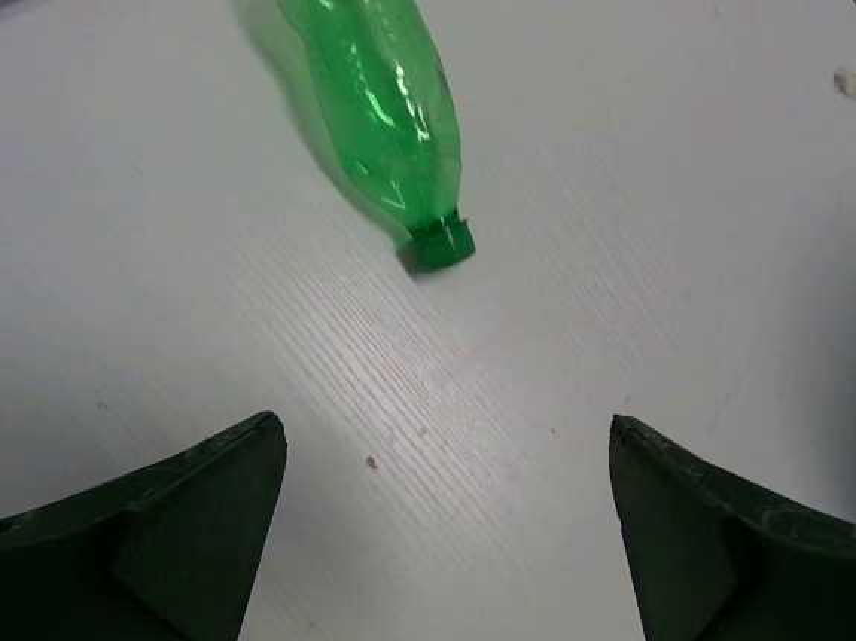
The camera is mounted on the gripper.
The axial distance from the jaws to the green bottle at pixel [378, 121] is 6.7 inches.
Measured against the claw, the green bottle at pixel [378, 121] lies left.
